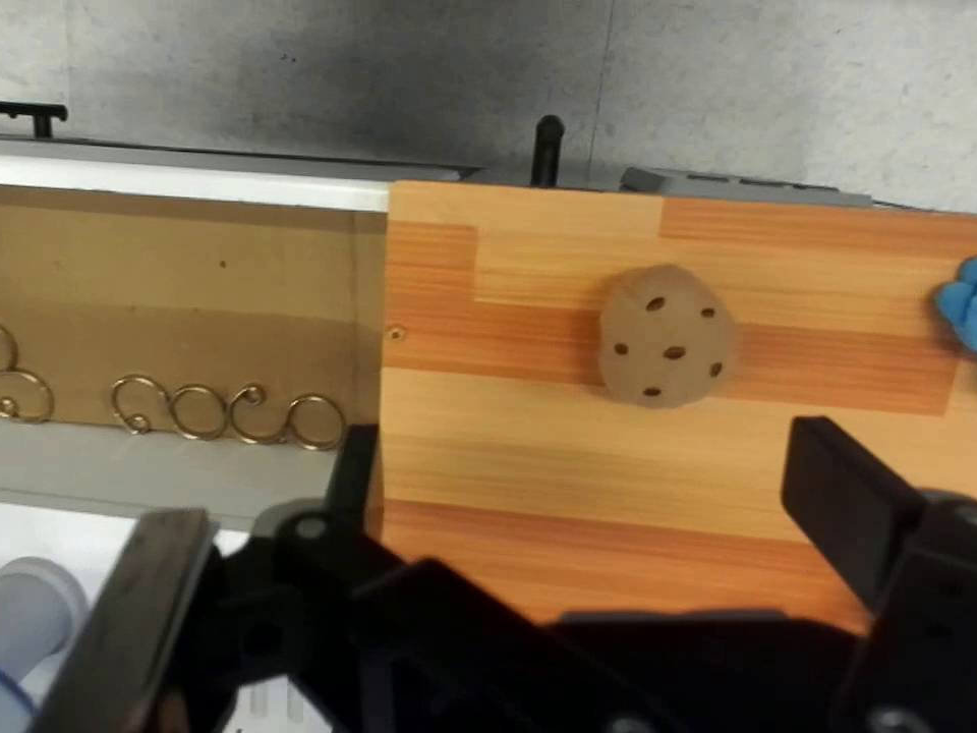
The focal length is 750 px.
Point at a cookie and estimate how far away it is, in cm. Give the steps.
Position in the image: (667, 337)
Edge pixels: (665, 407), (669, 264)
Span in pixels = sqrt((669 - 665)^2 + (407 - 264)^2) = 143 px
Physical span: about 5.5 cm
Depth = focal length * physical span / span in pixels = 750 * 5.5 / 143 = 28.8 cm
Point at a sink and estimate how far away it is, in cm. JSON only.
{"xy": [109, 255], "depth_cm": 41.3}
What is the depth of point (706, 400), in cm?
30.4
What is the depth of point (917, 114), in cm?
79.5
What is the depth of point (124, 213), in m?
0.402
